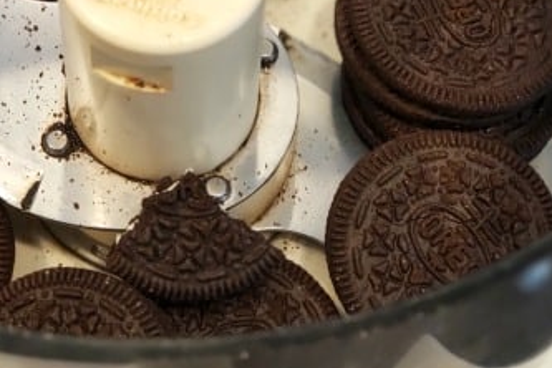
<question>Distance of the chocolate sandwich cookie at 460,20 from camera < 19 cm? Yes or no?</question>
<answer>No.</answer>
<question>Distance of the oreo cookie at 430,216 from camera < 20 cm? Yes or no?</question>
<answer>No.</answer>
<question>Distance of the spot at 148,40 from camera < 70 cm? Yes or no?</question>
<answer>Yes.</answer>
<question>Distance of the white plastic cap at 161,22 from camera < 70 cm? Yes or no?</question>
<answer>Yes.</answer>
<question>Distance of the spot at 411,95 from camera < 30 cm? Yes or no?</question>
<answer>No.</answer>
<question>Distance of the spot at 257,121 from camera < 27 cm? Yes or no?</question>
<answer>No.</answer>
